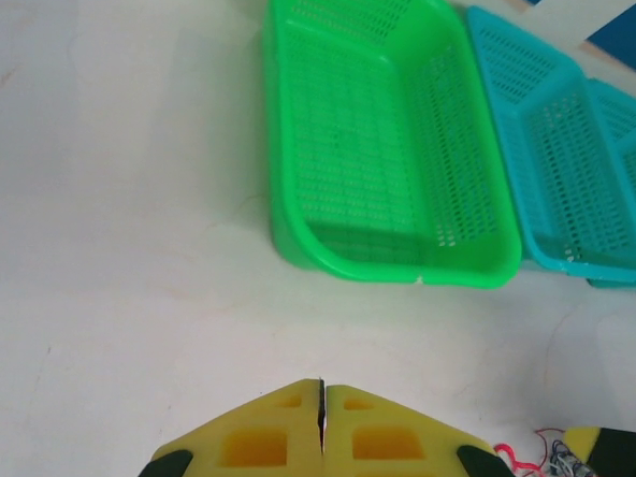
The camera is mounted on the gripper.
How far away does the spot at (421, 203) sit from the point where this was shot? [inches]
Looking through the camera, the spot at (421, 203) is about 19.7 inches away.
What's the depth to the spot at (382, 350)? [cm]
From where the picture was taken, the spot at (382, 350) is about 41.1 centimeters away.
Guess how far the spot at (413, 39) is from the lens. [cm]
The spot at (413, 39) is at a depth of 53.6 centimeters.
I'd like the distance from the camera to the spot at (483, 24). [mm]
Relative to the camera, the spot at (483, 24) sits at a depth of 550 millimeters.
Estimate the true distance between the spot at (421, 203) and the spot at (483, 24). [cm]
A string stretched from the spot at (421, 203) to the spot at (483, 24) would measure 26.0 centimeters.
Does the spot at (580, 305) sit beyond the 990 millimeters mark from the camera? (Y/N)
N
